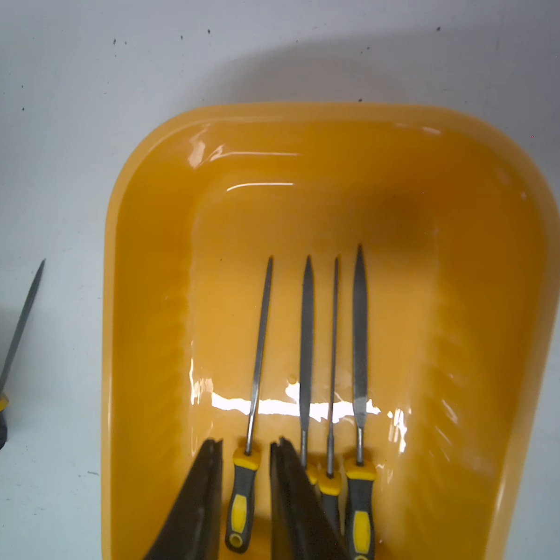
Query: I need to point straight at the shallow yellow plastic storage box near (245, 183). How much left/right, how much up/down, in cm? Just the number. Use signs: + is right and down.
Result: (0, -5)
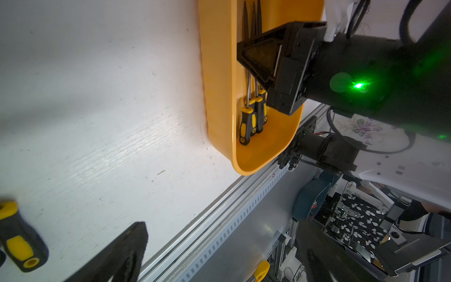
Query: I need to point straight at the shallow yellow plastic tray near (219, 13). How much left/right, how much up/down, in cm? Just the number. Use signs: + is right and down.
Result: (0, -12)
